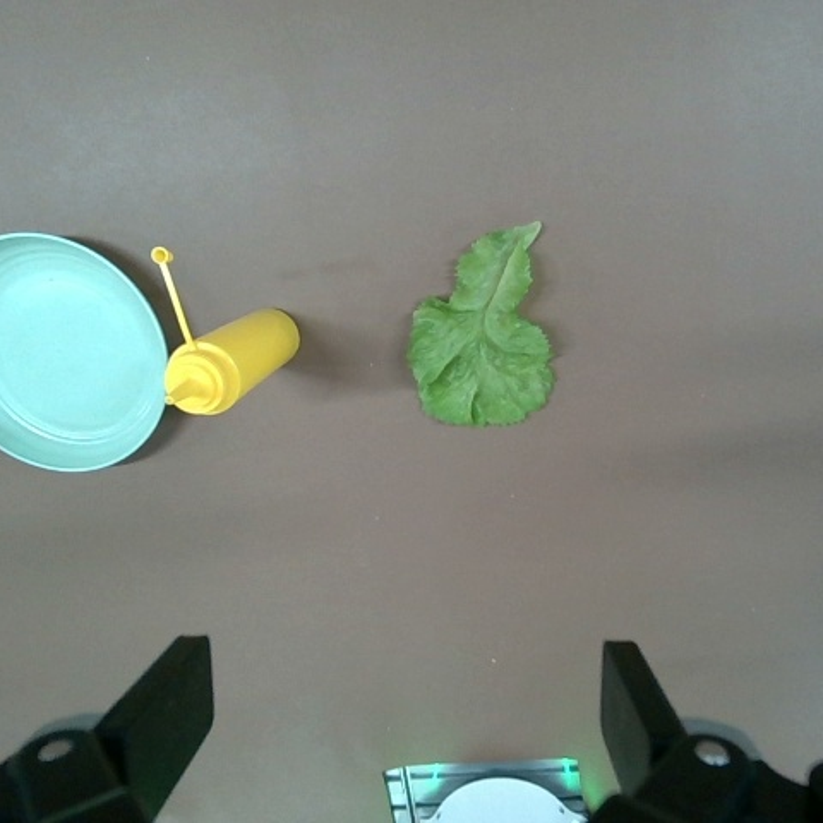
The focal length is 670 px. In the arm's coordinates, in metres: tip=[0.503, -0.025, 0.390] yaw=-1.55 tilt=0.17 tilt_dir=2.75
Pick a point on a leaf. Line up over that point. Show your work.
Leaf: pixel (477, 359)
Spot straight below the gripper: (471, 361)
Gap right in the picture: about 0.004 m
Gap up in the picture: about 0.002 m
Picture right, in the arm's axes = (cos(yaw), sin(yaw)) = (cos(-1.55), sin(-1.55)) = (0.021, -1.000)
Picture up, in the arm's axes = (-sin(yaw), cos(yaw)) = (1.000, 0.021)
Move = gap right * picture right + gap up * picture up = 0.004 * (0.021, -1.000) + 0.002 * (1.000, 0.021) = (0.002, -0.004) m
New position = tip + move = (0.503, -0.025) + (0.002, -0.004) = (0.505, -0.029) m
Distance to move = sqrt(0.002^2 + (-0.004)^2) = 0.004 m
Lined up before moving (within 0.02 m)? 0.004 < 0.02, so yes
